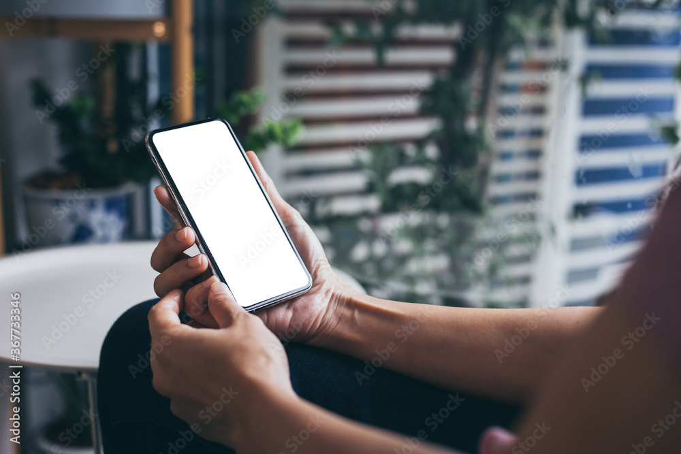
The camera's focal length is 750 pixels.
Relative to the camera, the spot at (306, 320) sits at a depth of 52.1 cm.
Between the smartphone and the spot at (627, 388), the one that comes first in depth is the spot at (627, 388).
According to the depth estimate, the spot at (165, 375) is 43.5 cm from the camera.
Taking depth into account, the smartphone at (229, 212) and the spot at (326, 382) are 13.3 cm apart.
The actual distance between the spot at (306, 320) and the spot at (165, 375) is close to 11.8 cm.
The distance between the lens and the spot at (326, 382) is 48.0 cm.
